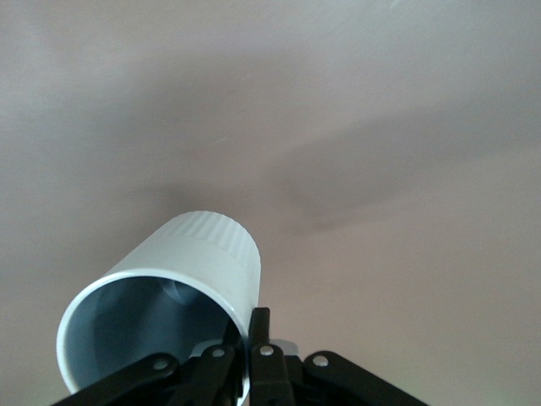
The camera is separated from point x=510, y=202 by 34 cm.
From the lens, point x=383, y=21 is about 27 cm away.
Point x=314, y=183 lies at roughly 34 cm from the camera.
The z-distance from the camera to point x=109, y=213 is 36 cm.
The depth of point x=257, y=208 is 35 cm.
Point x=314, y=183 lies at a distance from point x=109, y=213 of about 23 cm.
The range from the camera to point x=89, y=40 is 28 cm.
